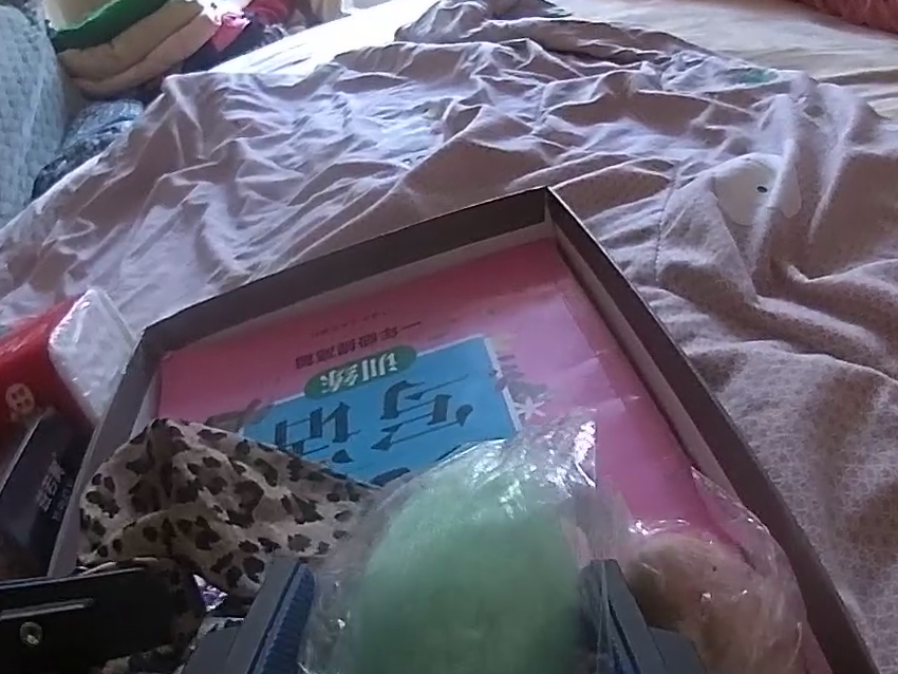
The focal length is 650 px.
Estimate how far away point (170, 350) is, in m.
0.322
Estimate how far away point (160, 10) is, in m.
1.491
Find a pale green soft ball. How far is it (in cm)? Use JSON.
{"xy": [466, 609], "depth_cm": 9.9}
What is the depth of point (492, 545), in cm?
10.3
